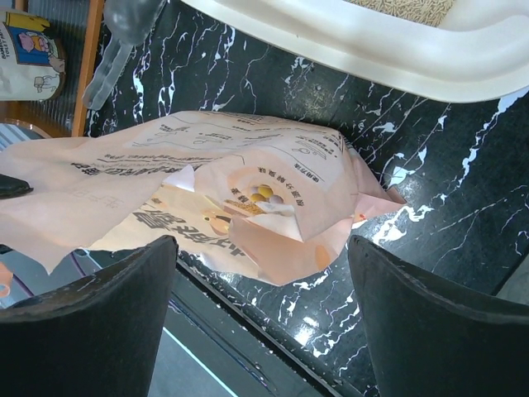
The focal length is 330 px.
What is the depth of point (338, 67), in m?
0.245
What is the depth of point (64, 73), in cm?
48.7
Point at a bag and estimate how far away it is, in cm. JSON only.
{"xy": [258, 194], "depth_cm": 18.8}
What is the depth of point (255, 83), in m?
0.373
